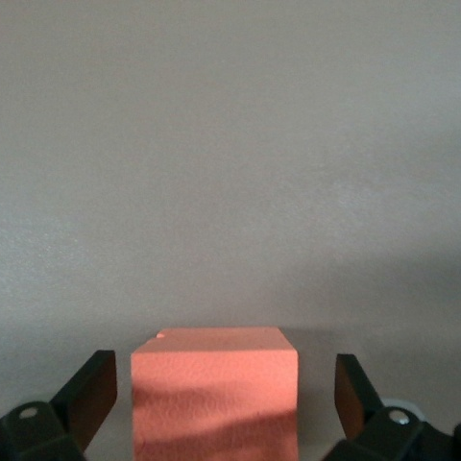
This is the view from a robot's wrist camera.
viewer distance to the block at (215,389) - 12.9 cm
